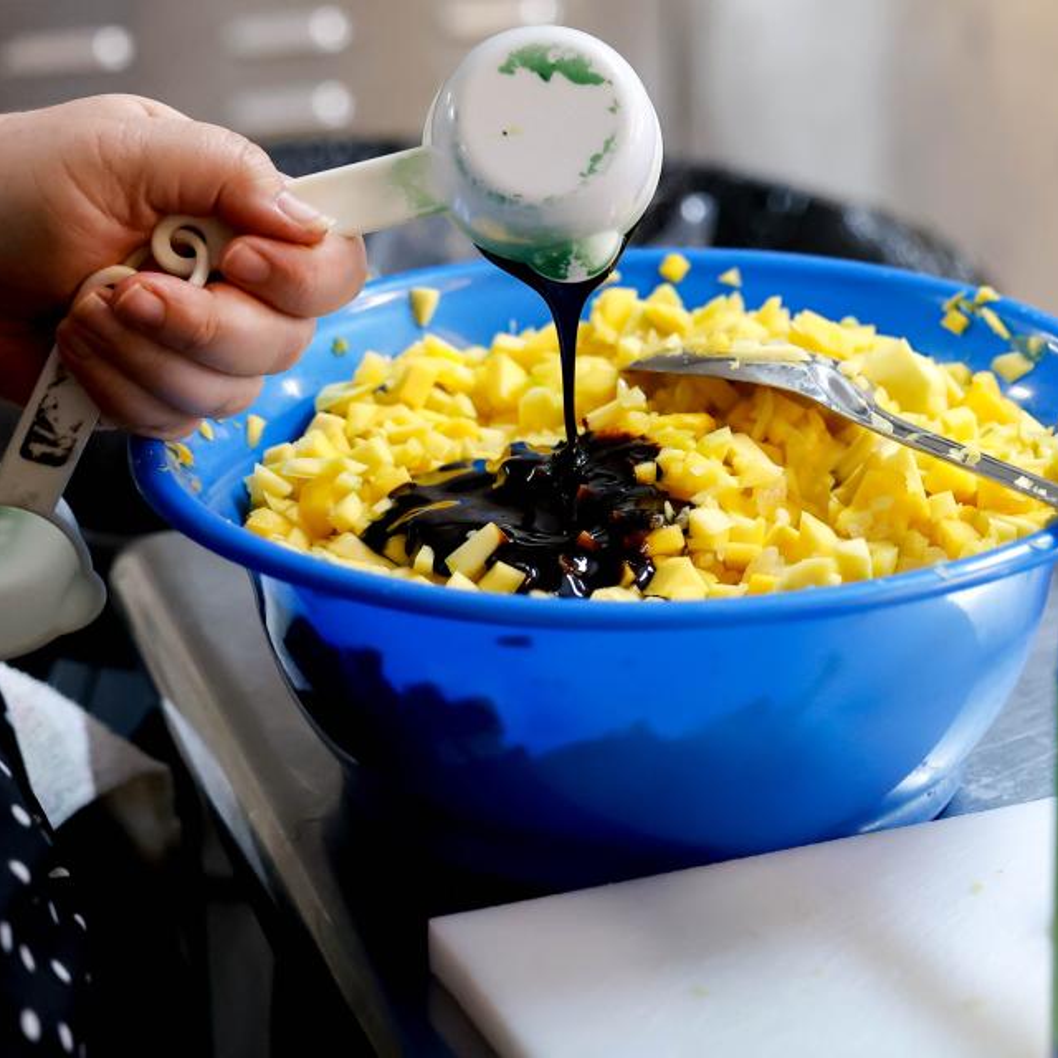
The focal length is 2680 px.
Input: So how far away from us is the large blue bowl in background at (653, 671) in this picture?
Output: 99.1 centimetres
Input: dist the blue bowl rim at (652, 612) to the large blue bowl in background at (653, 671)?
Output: 3.4 centimetres
